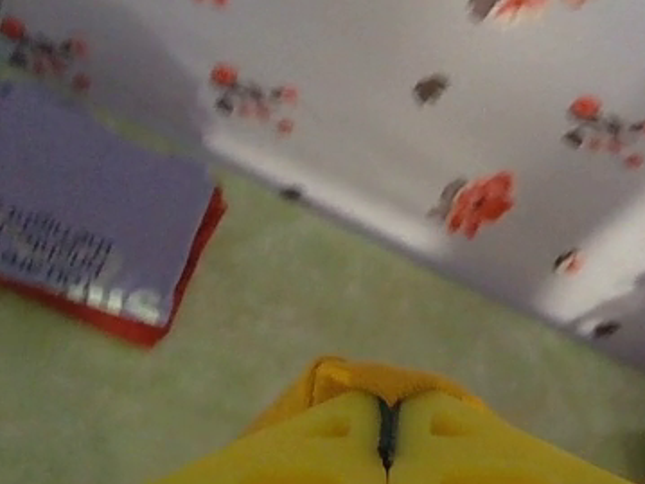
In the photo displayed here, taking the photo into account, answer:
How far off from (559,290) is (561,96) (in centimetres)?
31.2

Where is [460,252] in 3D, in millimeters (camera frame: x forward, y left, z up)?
(932, -184, -14)

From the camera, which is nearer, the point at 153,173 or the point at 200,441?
the point at 200,441

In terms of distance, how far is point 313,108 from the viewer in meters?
0.811

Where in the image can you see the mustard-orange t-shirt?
(345, 378)

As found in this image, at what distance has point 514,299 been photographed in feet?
3.204

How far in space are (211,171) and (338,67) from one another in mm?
203

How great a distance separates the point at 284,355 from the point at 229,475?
68.5cm

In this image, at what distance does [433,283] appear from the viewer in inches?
36.14

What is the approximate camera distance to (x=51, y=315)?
66.1cm

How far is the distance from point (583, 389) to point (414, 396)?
0.919m

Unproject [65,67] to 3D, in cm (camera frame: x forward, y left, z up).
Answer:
(82.8, 29.8, 20.3)

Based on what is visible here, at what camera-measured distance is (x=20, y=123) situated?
694mm

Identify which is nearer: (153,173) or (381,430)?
(381,430)

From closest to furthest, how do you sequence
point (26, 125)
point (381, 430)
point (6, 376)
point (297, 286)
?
1. point (381, 430)
2. point (6, 376)
3. point (26, 125)
4. point (297, 286)

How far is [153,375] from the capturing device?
67.4 cm

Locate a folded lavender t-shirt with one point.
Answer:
(58,202)

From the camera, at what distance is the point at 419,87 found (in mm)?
768

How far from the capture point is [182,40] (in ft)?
2.547
